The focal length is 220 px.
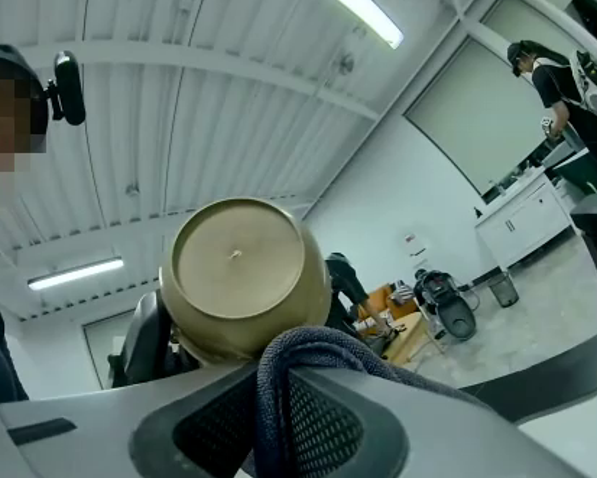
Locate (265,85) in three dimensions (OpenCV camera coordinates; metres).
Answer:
(-0.294, -1.521, 1.911)

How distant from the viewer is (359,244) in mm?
3938

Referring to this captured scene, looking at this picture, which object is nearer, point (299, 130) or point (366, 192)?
point (299, 130)

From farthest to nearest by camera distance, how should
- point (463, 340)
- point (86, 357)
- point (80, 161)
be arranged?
point (86, 357) > point (463, 340) > point (80, 161)

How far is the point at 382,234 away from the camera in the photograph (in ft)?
11.837

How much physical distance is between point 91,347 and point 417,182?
6.075 m

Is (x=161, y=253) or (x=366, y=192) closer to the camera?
(x=161, y=253)

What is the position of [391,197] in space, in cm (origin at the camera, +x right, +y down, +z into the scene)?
(148.6, -67.6, 340.3)

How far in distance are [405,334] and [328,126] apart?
9.119 feet

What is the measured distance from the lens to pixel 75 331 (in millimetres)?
2460

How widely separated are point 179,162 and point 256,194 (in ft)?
4.829

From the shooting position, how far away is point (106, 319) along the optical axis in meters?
2.991

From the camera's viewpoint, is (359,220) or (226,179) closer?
(226,179)

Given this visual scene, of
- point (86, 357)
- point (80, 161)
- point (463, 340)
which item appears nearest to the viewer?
point (80, 161)

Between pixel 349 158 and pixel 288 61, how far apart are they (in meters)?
2.036

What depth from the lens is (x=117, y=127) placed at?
52.78 inches

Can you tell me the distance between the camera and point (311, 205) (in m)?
4.399

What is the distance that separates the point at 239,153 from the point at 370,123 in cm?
212.3

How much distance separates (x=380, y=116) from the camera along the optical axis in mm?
3029

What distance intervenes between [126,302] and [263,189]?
129.60 inches

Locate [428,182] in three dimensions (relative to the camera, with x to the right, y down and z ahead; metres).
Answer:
(1.916, -0.836, 2.987)

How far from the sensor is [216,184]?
2.672 metres

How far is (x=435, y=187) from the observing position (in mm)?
2922
